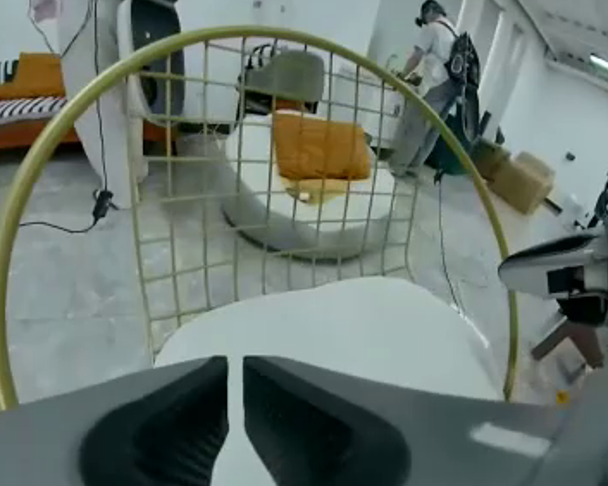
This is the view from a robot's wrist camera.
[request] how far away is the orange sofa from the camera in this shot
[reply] Approximately 87.4 centimetres.
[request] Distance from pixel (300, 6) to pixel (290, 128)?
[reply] They're about 145.0 centimetres apart.
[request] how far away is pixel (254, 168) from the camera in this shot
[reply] Estimated at 114.1 centimetres.
